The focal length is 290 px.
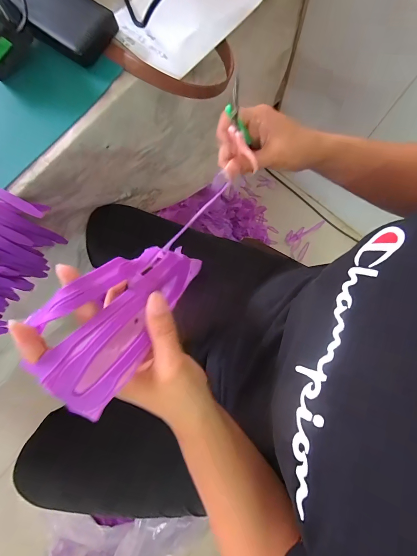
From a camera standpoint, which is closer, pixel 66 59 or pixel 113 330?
pixel 113 330

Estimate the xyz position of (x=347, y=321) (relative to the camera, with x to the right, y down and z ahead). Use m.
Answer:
(0.112, 0.035, 0.233)

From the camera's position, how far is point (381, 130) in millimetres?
718

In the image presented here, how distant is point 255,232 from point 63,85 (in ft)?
2.480

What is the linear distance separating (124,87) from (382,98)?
59.8cm

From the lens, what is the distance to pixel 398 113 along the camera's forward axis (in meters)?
0.659

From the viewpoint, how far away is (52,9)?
353 mm

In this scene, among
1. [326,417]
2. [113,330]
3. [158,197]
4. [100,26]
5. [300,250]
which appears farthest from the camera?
[300,250]

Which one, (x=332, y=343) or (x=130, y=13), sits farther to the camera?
(x=130, y=13)

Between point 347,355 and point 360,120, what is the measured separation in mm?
729

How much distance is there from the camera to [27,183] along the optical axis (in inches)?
14.01

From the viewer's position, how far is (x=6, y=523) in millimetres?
1137

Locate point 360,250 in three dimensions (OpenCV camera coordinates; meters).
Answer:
(0.140, -0.026, 0.261)

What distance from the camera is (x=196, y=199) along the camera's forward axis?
2.864ft

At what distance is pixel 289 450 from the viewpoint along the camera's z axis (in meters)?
0.224

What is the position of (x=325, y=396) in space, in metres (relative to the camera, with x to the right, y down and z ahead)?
(0.085, 0.086, 0.212)

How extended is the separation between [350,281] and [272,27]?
520 millimetres

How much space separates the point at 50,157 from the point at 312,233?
935 mm

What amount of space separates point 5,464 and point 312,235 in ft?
4.821

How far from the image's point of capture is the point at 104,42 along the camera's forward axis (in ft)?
1.177

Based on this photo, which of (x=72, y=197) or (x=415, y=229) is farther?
(x=72, y=197)

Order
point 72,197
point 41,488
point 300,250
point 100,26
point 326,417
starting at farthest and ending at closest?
point 300,250
point 41,488
point 72,197
point 100,26
point 326,417

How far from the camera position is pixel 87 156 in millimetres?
397
